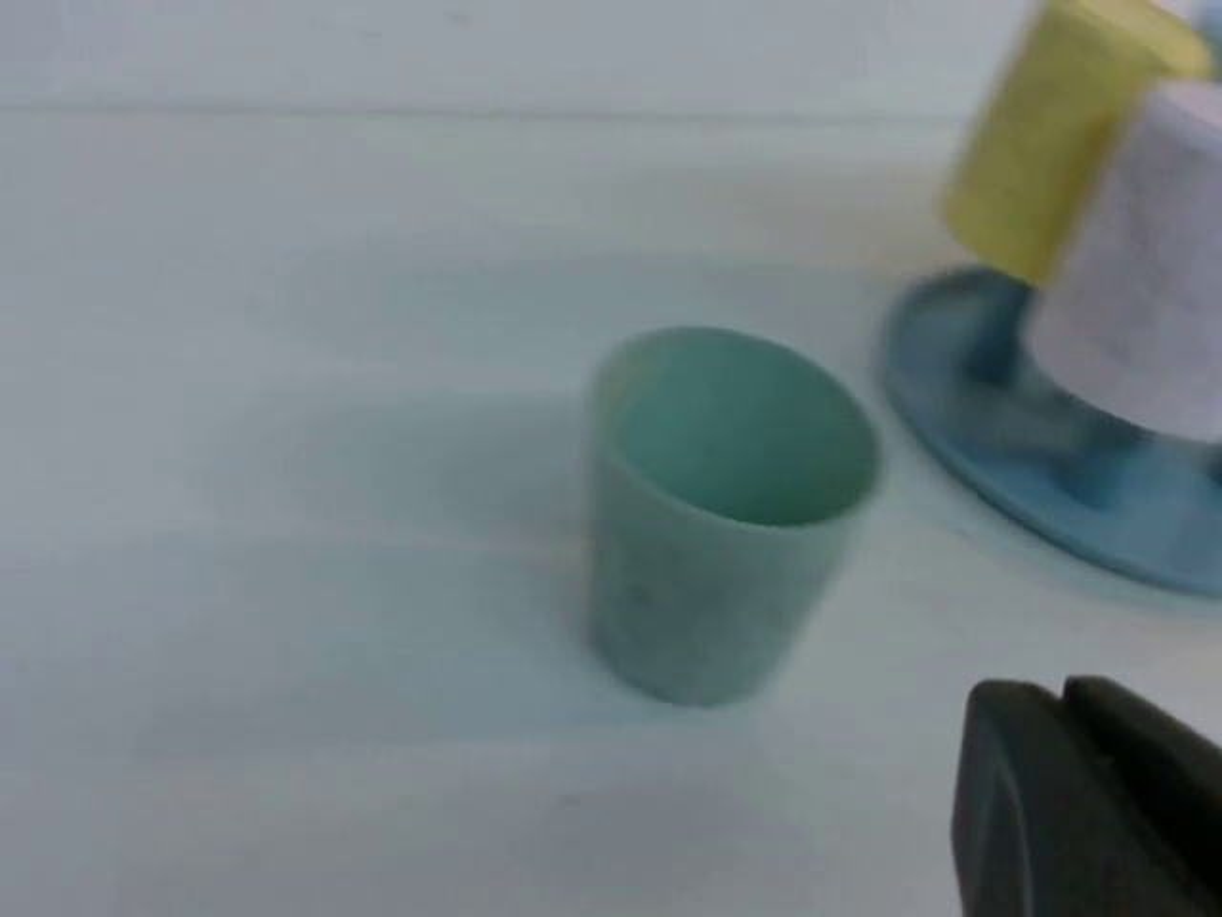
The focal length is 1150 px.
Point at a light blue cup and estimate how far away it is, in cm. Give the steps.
Position in the image: (736, 457)
Edges: (736, 333), (736, 698)
Apparent span = 698 - 333 = 365 px
Actual span ≈ 10.8 cm
Depth = focal length × actual span / apparent span = 1150 × 10.8 / 365 = 34.0 cm
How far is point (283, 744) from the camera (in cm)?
32.2
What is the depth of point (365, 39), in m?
0.555
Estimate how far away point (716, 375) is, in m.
0.335
